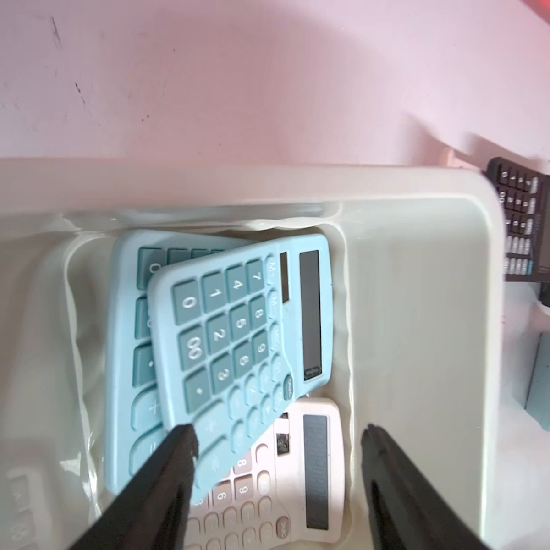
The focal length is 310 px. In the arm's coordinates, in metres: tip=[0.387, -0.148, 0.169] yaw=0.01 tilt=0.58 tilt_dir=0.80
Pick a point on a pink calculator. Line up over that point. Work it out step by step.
Pink calculator: pixel (310, 475)
Going straight down, the gripper lands at: (215, 359)
Error right in the picture ≈ 0.087 m
Error up in the picture ≈ -0.119 m
Picture right, in the arm's axes = (cos(yaw), sin(yaw)) = (cos(0.01), sin(0.01)) = (1.000, 0.010)
Picture up, in the arm's axes = (-sin(yaw), cos(yaw)) = (-0.010, 1.000)
Move = error right * picture right + error up * picture up = 0.087 * (1.000, 0.010) + (-0.119) * (-0.010, 1.000) = (0.088, -0.118) m
Target = tip + move = (0.387, -0.148) + (0.088, -0.118) = (0.475, -0.266) m
Distance to move = sqrt(0.088^2 + (-0.118)^2) = 0.147 m
Lined up before moving (within 0.02 m)? 0.147 >= 0.02, so no
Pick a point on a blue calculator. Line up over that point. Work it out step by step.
Blue calculator: pixel (239, 323)
Going straight down, the gripper lands at: (215, 359)
Error right in the picture ≈ 0.016 m
Error up in the picture ≈ 0.015 m
Picture right, in the arm's axes = (cos(yaw), sin(yaw)) = (cos(0.01), sin(0.01)) = (1.000, 0.010)
Picture up, in the arm's axes = (-sin(yaw), cos(yaw)) = (-0.010, 1.000)
Move = error right * picture right + error up * picture up = 0.016 * (1.000, 0.010) + 0.015 * (-0.010, 1.000) = (0.016, 0.015) m
Target = tip + move = (0.387, -0.148) + (0.016, 0.015) = (0.403, -0.133) m
Distance to move = sqrt(0.016^2 + 0.015^2) = 0.022 m
Lined up before moving (within 0.02 m)? 0.022 >= 0.02, so no
